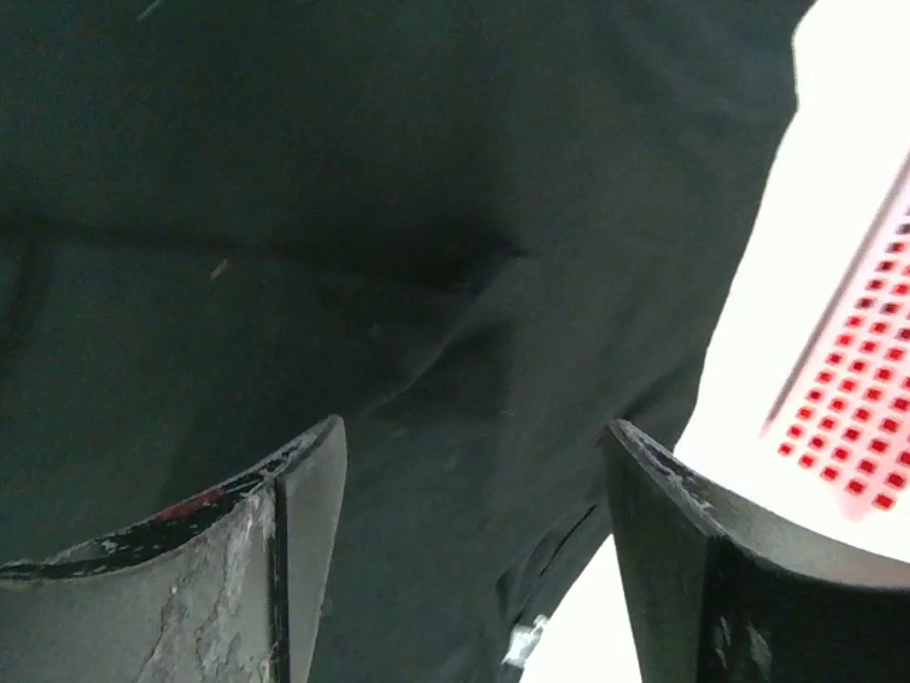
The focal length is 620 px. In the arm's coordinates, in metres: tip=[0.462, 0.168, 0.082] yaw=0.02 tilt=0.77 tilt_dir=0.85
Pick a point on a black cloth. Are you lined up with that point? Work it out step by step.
Black cloth: at (265, 214)
Where the gripper would land if lowered vertically: (378, 362)
Offset right in the picture ≈ -0.030 m
Offset up in the picture ≈ 0.049 m
Picture right, in the arm's axes = (cos(yaw), sin(yaw)) = (cos(0.02), sin(0.02)) = (1.000, 0.020)
Picture up, in the arm's axes = (-sin(yaw), cos(yaw)) = (-0.020, 1.000)
Move = offset right · picture right + offset up · picture up = -0.030 · (1.000, 0.020) + 0.049 · (-0.020, 1.000) = (-0.031, 0.048) m
Target = tip + move = (0.462, 0.168) + (-0.031, 0.048) = (0.431, 0.216) m
Distance to move = √((-0.031)² + 0.048²) = 0.057 m
Lined up (within 0.02 m)? 0.057 ≥ 0.02, so no
